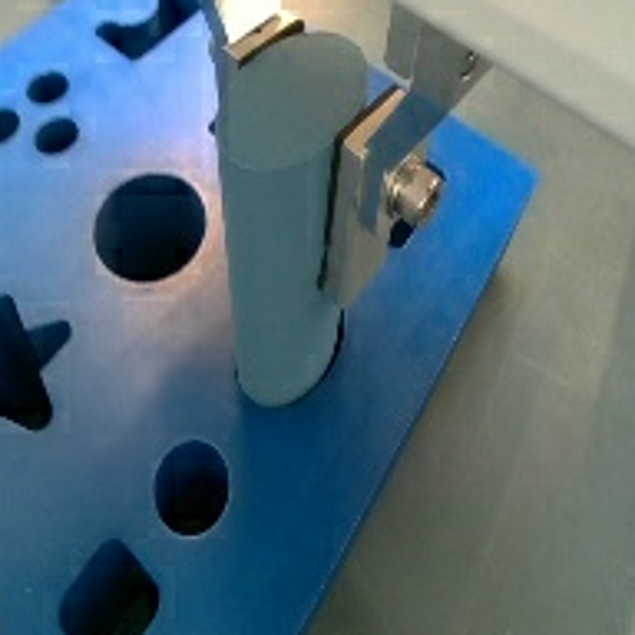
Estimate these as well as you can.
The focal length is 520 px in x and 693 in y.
Question: Give me the range from the camera to the spot at pixel (428,424). Tell me briefly.
Answer: Close to 22.7 cm.

Question: please estimate depth for the spot at pixel (418,567)
Tell me briefly.
Answer: Somewhere near 20.0 cm.

Question: How far back from the spot at pixel (67,491) is the spot at pixel (434,537) along the optical axis? Tell me briefly.
Answer: About 5.9 cm further away.

Question: Find the real distance, not the image one, between the spot at pixel (428,424) and the spot at pixel (534,537). Tell me briefly.
Answer: It's about 5.2 cm.

Question: Need the closer of the spot at pixel (120,398) and the spot at pixel (534,537) to the camera. Tell me briefly.
Answer: The spot at pixel (120,398) is closer.

Question: In this picture, how far from the camera is the spot at pixel (137,467)? Tell me briefly.
Answer: Approximately 15.3 cm.

